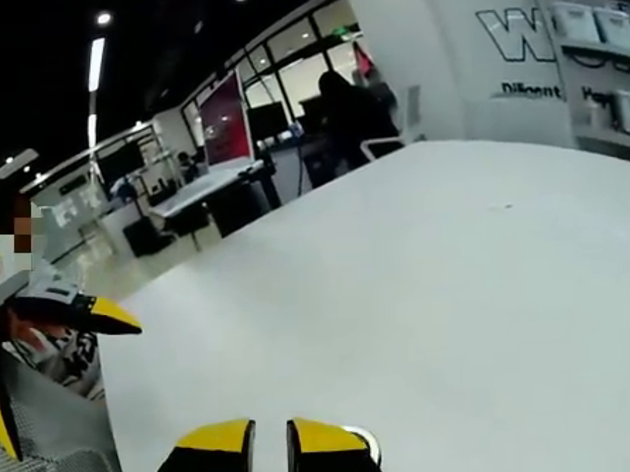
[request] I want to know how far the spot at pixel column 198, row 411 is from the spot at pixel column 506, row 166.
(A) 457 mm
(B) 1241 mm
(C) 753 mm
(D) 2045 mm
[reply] C
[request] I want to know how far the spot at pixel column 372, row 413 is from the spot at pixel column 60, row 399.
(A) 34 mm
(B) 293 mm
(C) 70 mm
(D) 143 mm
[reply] B
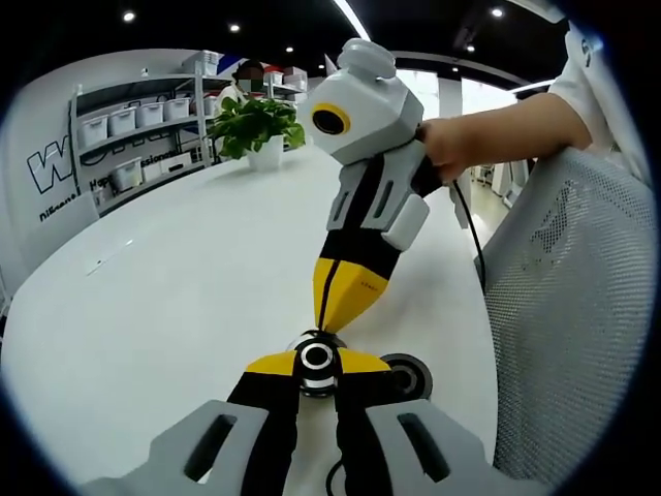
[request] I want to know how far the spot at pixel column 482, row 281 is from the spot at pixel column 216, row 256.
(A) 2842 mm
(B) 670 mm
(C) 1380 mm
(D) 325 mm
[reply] D
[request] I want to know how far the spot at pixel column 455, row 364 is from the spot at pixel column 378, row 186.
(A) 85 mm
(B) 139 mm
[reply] B
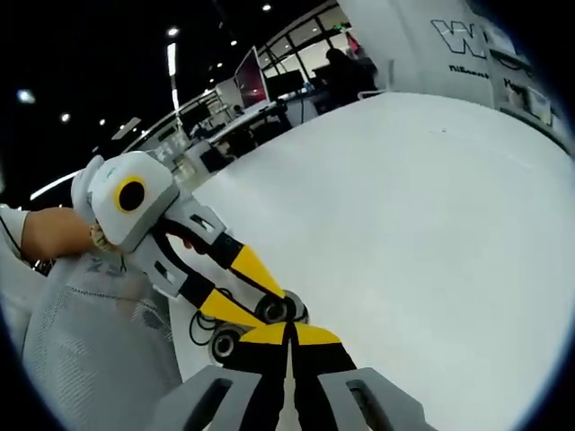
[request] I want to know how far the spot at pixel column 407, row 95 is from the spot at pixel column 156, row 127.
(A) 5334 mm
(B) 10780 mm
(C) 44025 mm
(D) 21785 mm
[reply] A
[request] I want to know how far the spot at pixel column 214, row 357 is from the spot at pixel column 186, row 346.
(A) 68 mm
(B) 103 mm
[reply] A
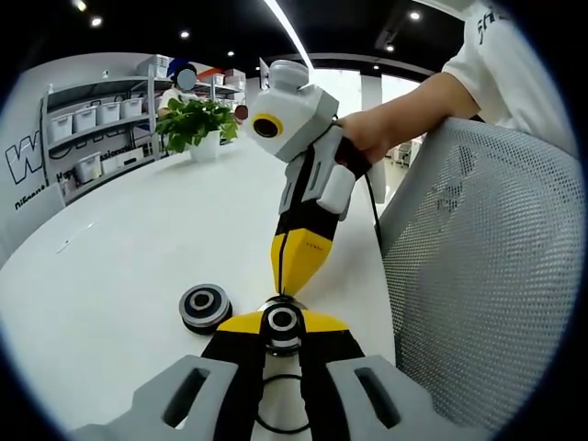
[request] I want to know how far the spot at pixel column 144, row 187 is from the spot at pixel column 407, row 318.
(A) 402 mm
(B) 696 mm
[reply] B
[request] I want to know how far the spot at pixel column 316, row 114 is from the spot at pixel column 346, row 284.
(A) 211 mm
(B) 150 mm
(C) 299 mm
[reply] B
